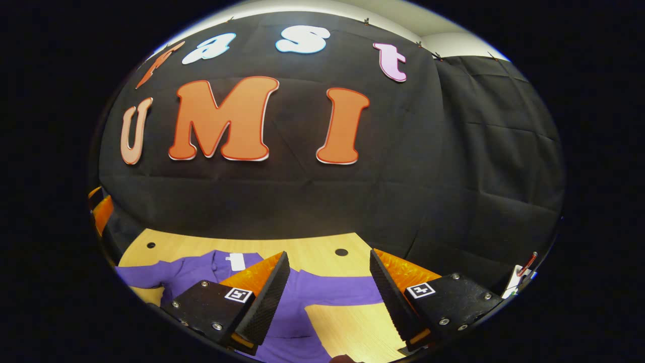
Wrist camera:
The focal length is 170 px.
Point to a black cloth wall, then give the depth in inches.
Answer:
(x=453, y=166), 24.9 inches
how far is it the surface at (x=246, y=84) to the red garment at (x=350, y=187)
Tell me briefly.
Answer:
I don't see a red garment.
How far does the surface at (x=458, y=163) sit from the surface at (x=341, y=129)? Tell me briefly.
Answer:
Looks like 25.4 inches.
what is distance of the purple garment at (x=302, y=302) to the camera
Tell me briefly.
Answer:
About 12.4 inches.
